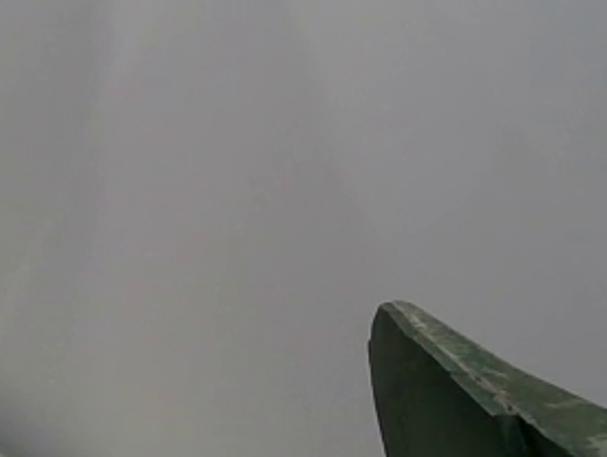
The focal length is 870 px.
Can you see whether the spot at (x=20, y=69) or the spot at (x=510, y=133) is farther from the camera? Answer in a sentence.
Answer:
Out of the spot at (x=20, y=69) and the spot at (x=510, y=133), the one further from the camera is the spot at (x=20, y=69).
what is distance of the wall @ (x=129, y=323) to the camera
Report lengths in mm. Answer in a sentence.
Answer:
Measured from the camera, the wall @ (x=129, y=323) is 968 millimeters away.
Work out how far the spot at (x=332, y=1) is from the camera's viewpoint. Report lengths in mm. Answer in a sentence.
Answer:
Looking through the camera, the spot at (x=332, y=1) is about 860 millimeters away.
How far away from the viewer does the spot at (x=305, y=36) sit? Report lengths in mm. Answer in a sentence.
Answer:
From the lens, the spot at (x=305, y=36) is about 873 millimeters away.
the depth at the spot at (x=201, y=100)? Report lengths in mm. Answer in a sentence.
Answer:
Relative to the camera, the spot at (x=201, y=100) sits at a depth of 913 millimeters.
